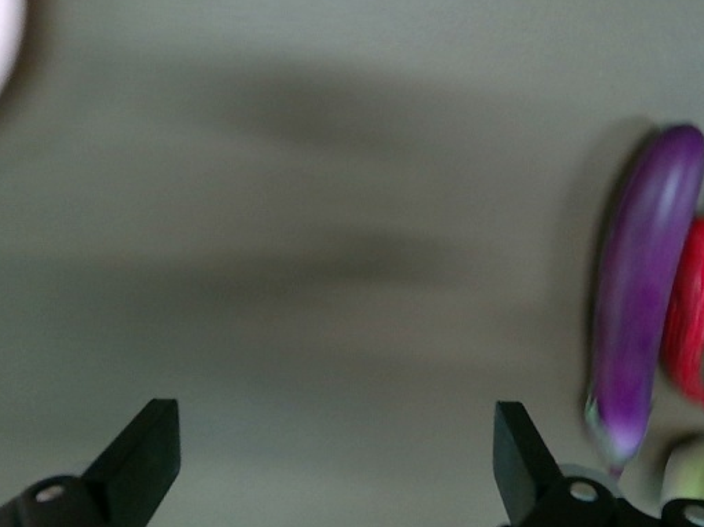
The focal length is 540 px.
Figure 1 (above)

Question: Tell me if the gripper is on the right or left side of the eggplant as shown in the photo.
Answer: Left

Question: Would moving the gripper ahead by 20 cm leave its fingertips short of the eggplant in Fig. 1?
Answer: No

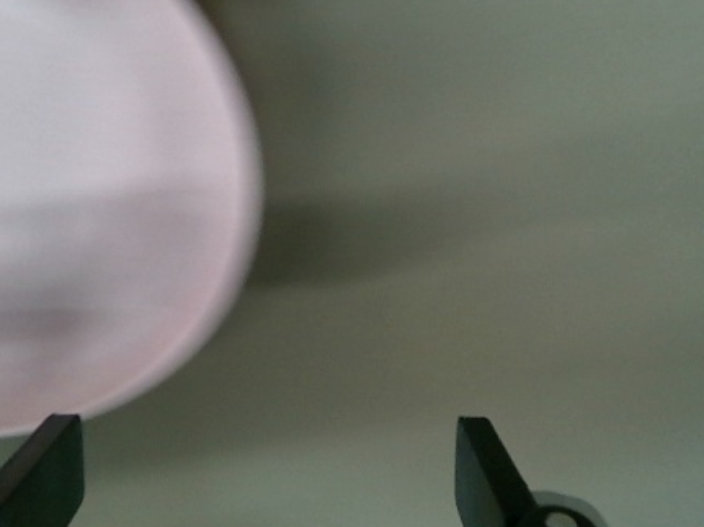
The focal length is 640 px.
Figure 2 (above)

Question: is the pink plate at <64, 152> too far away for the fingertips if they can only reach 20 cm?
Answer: No

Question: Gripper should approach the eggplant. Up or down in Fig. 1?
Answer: Up

